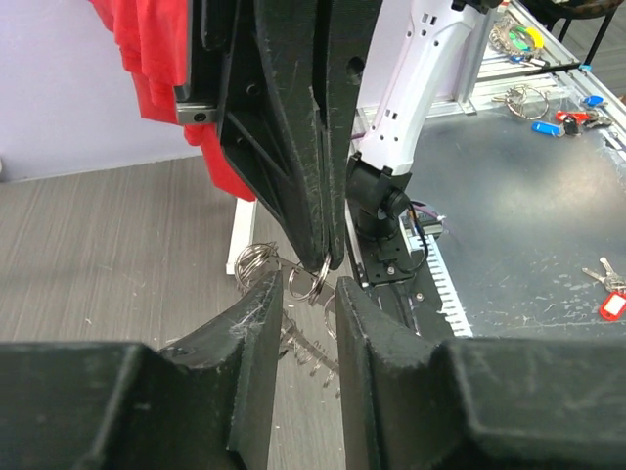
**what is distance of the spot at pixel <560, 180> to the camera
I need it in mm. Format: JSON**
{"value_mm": 646}

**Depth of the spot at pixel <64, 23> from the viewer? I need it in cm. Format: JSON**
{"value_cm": 59.1}

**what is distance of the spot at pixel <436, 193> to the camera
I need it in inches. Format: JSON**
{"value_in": 25.6}

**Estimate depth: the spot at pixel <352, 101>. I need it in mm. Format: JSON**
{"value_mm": 147}

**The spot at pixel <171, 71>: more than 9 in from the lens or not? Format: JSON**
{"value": true}

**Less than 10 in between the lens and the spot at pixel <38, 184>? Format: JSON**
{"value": false}

